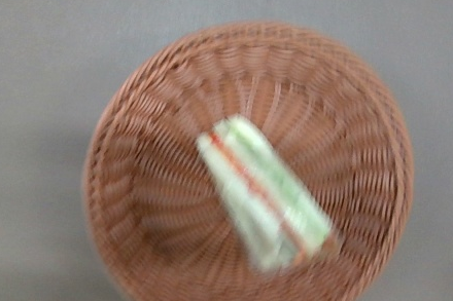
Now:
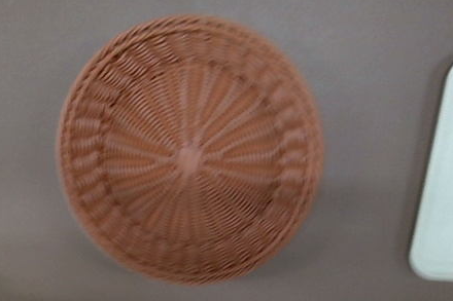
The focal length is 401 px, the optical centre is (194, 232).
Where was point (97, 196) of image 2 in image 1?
[127, 230]
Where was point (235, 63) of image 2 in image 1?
[316, 85]
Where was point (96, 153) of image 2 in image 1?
[127, 178]
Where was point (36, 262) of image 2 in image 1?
[38, 295]
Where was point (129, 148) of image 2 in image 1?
[169, 174]
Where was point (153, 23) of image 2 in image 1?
[229, 29]
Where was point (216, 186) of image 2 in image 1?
hidden
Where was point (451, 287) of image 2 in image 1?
out of view
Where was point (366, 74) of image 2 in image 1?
out of view
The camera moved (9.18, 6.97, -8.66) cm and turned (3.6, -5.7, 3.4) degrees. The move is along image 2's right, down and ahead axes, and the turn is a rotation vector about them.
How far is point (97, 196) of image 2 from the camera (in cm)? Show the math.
Match in image 1: (127, 230)
Lens distortion: small
Corrected for the turn = (127, 230) rotated by (-3.6, 5.7, -3.4) degrees = (168, 258)
Shift in x = 168 - 97 = 71 px
Pixels from centre = 168 - 194 = -26 px
Depth = (focal length * move right - pixels from centre * move ahead) / shift = (401 * 9.18 - (-26) * (-8.66)) / 71 = (3681.18 - 225.16) / 71 = 3456.02 / 71 = 48.7 cm
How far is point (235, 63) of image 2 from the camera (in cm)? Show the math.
Match in image 1: (316, 85)
Lens distortion: small
Corrected for the turn = (316, 85) rotated by (-3.6, 5.7, -3.4) degrees = (349, 100)
Shift in x = 349 - 235 = 114 px
Pixels from centre = 349 - 194 = 155 px
Depth = (focal length * move right - pixels from centre * move ahead) / shift = (401 * 9.18 - 155 * (-8.66)) / 114 = (3681.18 - (-1342.3)) / 114 = 5023.48 / 114 = 44.1 cm
